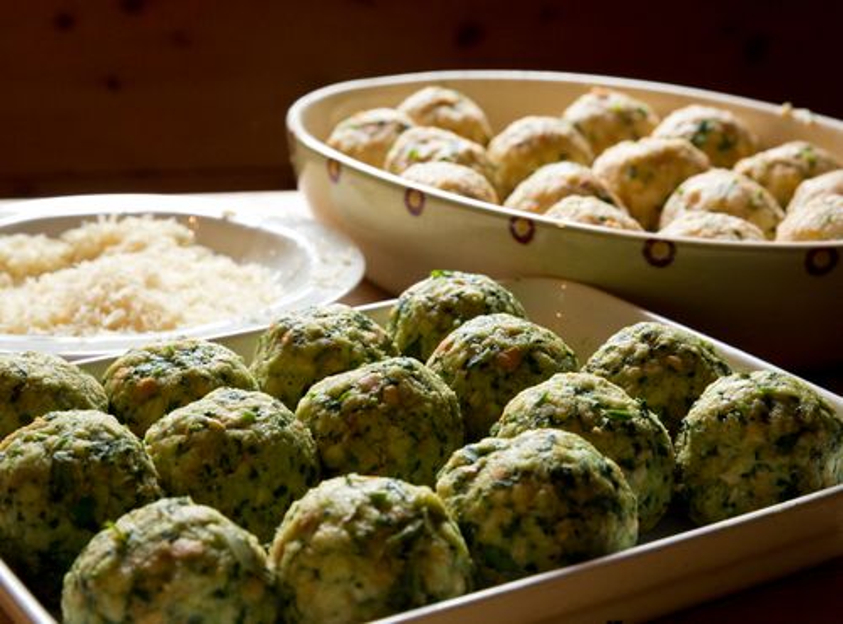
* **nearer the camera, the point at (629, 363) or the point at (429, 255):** the point at (629, 363)
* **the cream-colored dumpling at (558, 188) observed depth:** 910 mm
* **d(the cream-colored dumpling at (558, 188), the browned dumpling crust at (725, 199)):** 78 mm
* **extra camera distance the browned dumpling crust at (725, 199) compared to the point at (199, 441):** 231 mm
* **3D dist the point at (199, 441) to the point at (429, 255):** 247 mm
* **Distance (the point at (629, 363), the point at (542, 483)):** 110 mm
